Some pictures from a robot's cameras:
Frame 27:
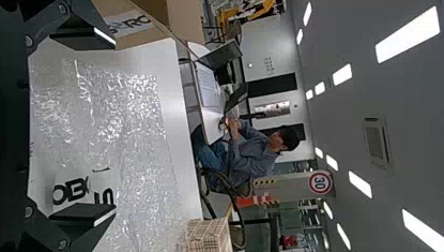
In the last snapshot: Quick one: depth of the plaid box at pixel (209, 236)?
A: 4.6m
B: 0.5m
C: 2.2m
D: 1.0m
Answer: B
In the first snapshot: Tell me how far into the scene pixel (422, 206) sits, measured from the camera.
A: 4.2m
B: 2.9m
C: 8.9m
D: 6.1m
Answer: B
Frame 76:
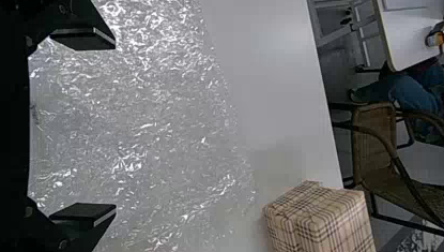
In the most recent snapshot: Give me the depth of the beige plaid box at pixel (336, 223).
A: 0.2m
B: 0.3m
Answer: B
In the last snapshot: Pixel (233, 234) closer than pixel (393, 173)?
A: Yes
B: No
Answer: A
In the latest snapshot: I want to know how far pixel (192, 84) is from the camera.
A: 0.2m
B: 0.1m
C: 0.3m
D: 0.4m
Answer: C
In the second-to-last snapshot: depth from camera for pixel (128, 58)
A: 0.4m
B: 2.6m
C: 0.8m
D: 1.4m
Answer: A
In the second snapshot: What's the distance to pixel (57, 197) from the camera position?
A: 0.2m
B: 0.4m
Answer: A
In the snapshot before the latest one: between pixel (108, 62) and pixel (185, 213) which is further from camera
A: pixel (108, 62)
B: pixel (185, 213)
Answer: B
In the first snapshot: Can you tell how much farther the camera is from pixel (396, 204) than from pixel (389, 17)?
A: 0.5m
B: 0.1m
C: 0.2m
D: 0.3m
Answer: A
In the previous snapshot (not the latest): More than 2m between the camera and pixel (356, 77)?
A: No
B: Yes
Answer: B
